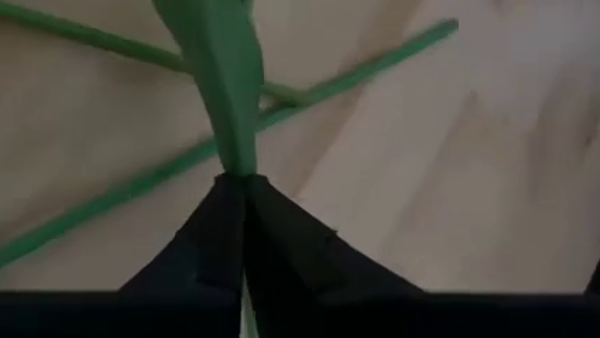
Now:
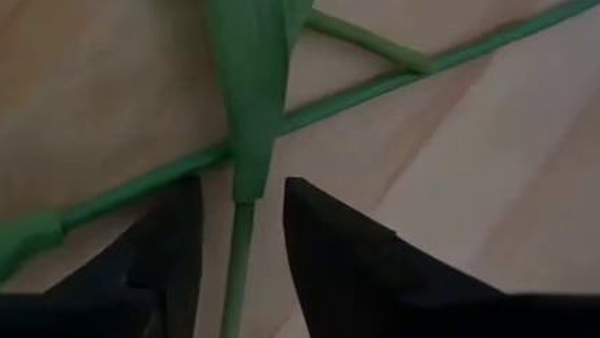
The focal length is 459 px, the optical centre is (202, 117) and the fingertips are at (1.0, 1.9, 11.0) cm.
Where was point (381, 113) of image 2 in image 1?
[273, 140]
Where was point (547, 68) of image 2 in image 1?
[416, 89]
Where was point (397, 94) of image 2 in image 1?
[285, 122]
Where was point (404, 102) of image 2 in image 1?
[292, 129]
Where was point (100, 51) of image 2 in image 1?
[20, 112]
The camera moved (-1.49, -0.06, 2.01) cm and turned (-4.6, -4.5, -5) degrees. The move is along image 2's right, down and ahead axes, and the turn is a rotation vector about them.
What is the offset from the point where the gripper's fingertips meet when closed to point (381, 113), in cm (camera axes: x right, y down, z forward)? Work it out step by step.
Same point in image 1: (273, 140)
Lens distortion: small
With the camera's turn undone = (273, 140) rotated by (4.6, 4.5, 5) degrees = (310, 111)
Parallax in x = 310 - 381 = -71 px
Pixels from centre = 310 - 202 = 108 px
Depth = (focal length × move right - pixels from centre × move ahead) / parallax = (459 × (-1.49) - 108 × 2.01) / (-71) = (-683.91 - 217.08) / (-71) = -900.99 / (-71) = 12.7 cm
Right of the camera = (x - centre x) × depth / focal length = (381 - 202) × 12.7 / 459 = 5.0 cm
Down from the camera = (y - centre y) × depth / focal length = (113 - 117) × 12.7 / 459 = -0.1 cm
From the fingertips = (right, down, depth) - fingertips = (5.0, -0.1, 12.7) - (1.0, 1.9, 11.0) = (4.0, -2.0, 1.7) cm
Would the fingertips close on that exact spot? no
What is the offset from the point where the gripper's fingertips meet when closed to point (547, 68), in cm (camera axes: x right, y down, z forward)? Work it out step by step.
Same point in image 1: (416, 89)
Lens distortion: small
With the camera's turn undone = (416, 89) rotated by (4.6, 4.5, 5) degrees = (467, 71)
Parallax in x = 467 - 547 = -80 px
Pixels from centre = 467 - 202 = 265 px
Depth = (focal length × move right - pixels from centre × move ahead) / parallax = (459 × (-1.49) - 265 × 2.01) / (-80) = (-683.91 - 532.65) / (-80) = -1216.56 / (-80) = 15.2 cm
Right of the camera ≈ 11.6 cm
Down from the camera ≈ -1.6 cm
From the fingertips = (right, down, depth) - fingertips = (11.6, -1.6, 15.2) - (1.0, 1.9, 11.0) = (10.6, -3.5, 4.2) cm
Would the fingertips close on that exact spot? no
